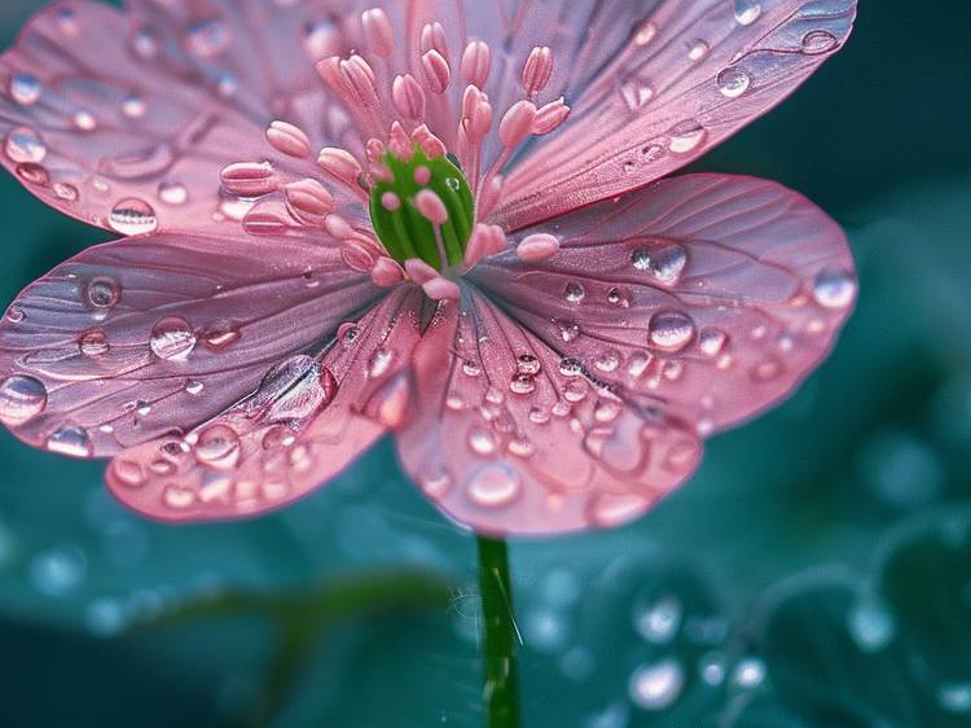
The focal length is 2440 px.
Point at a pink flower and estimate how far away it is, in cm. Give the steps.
Position in the image: (427, 191)
Opposite edges: (0, 325), (848, 31)
Span in pixels = sqrt((848 - 0)^2 + (325 - 31)^2) = 898 px
Physical span ≈ 2.7 cm
Depth = focal length * physical span / span in pixels = 2440 * 2.7 / 898 = 7.3 cm
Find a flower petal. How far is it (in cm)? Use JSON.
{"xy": [200, 53], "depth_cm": 8.0}
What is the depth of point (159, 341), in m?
0.071
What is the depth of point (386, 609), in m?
0.102
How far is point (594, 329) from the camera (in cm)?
7.0
